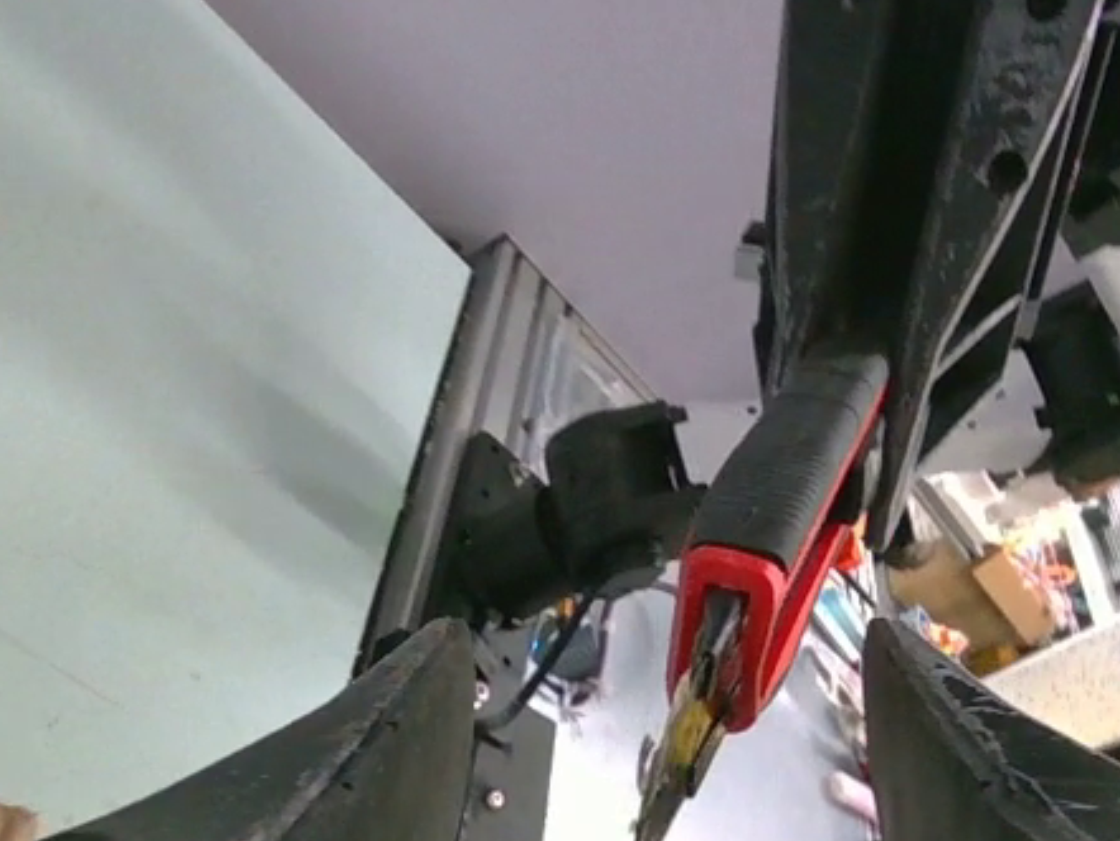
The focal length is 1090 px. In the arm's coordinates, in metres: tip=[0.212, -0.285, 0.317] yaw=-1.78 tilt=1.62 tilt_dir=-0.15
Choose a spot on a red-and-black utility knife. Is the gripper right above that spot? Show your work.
Red-and-black utility knife: pixel (784, 497)
Spot straight below the gripper: (666, 630)
Offset right in the picture ≈ -0.002 m
Offset up in the picture ≈ 0.012 m
Picture right, in the arm's axes = (cos(yaw), sin(yaw)) = (cos(-1.78), sin(-1.78)) = (-0.208, -0.978)
Picture up, in the arm's axes = (-sin(yaw), cos(yaw)) = (0.978, -0.208)
Move = offset right × picture right + offset up × picture up = -0.002 × (-0.208, -0.978) + 0.012 × (0.978, -0.208) = (0.012, -0.001) m
Goal = tip + move = (0.212, -0.285) + (0.012, -0.001) = (0.224, -0.286) m
Length of the move = √(0.012² + (-0.001)²) = 0.012 m
Lined up (within 0.02 m)? 0.012 < 0.02, so yes
